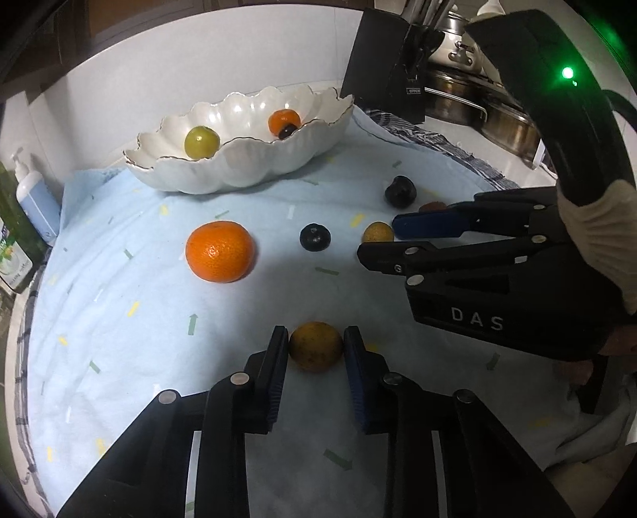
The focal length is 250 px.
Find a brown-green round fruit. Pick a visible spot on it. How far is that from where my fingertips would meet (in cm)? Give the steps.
Where the fingertips would meet: at (315, 334), depth ≈ 13.1 cm
Brown-green round fruit: at (315, 342), depth ≈ 11.3 cm
Ahead = object depth - fingertip depth = 11.3 - 13.1 = -1.8 cm
Right of the fingertips ≈ 0.0 cm
Down from the fingertips ≈ -0.1 cm
Distance = √(ahead² + right² + down²) = √((-1.8)² + 0.0² + (-0.1)²) = 1.8 cm
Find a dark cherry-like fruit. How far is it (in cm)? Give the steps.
Position in the image: (315, 238)
Opposite edges: (299, 237), (330, 237)
Size in pixels = 330 - 299 = 31 px
Real size ≈ 2.2 cm
Depth = focal length × real size / size in pixels = 250 × 2.2 / 31 = 17.7 cm
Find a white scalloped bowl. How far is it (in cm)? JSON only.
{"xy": [251, 157], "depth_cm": 17.0}
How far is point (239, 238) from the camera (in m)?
0.148
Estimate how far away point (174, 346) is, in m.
0.130
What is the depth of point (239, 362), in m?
0.124
